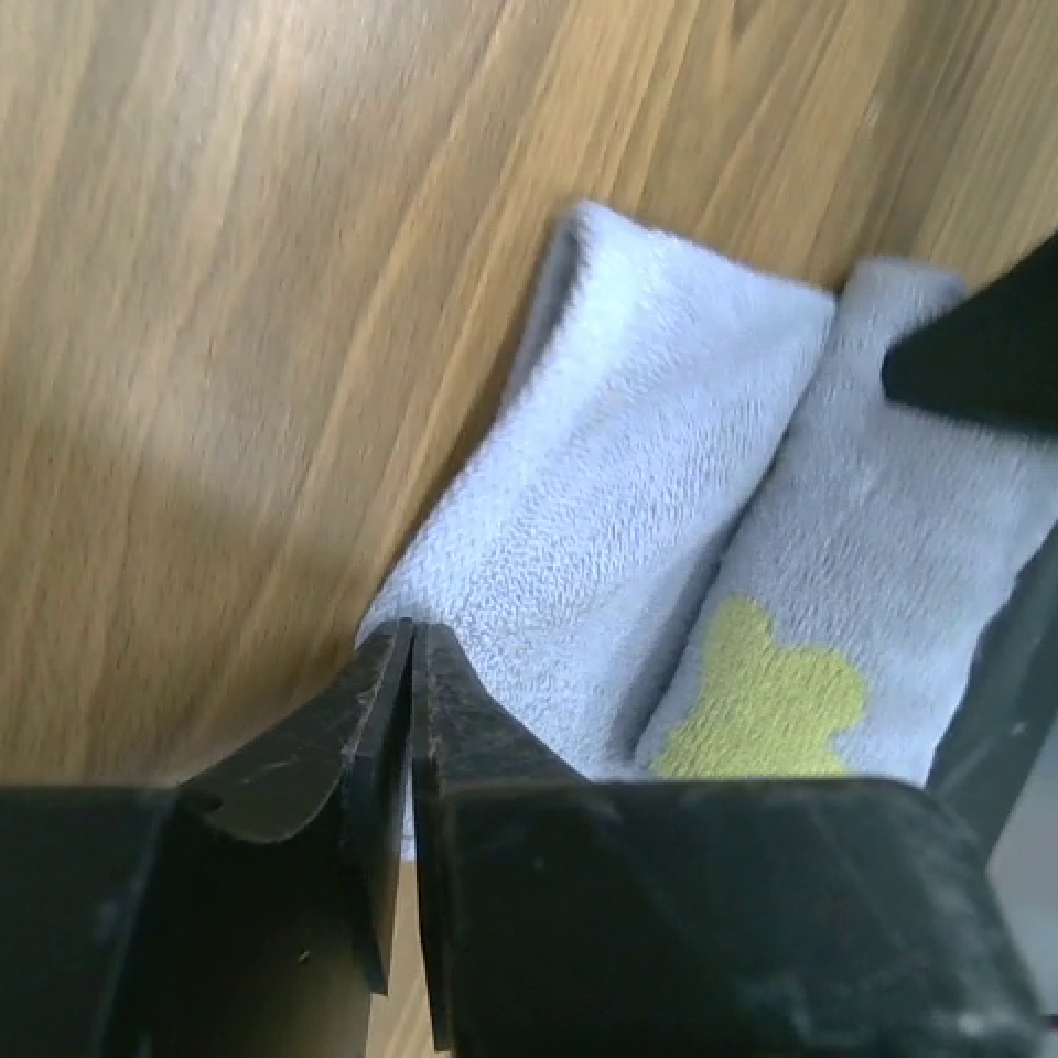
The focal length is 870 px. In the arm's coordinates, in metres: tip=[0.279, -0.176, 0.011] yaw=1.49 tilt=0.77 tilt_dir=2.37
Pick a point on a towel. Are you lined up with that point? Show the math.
Towel: pixel (893, 523)
Where the gripper would land if it went straight down: (397, 626)
Offset right in the image ≈ 0.094 m
Offset up in the image ≈ 0.012 m
Image right, in the arm's axes = (cos(yaw), sin(yaw)) = (cos(1.49), sin(1.49)) = (0.081, 0.997)
Image up, in the arm's axes = (-sin(yaw), cos(yaw)) = (-0.997, 0.081)
Move = offset right × image right + offset up × image up = 0.094 × (0.081, 0.997) + 0.012 × (-0.997, 0.081) = (-0.004, 0.095) m
New position = tip + move = (0.279, -0.176) + (-0.004, 0.095) = (0.275, -0.081) m
Distance to move = √((-0.004)² + 0.095²) = 0.095 m
Lined up (within 0.02 m)? 0.095 ≥ 0.02, so no
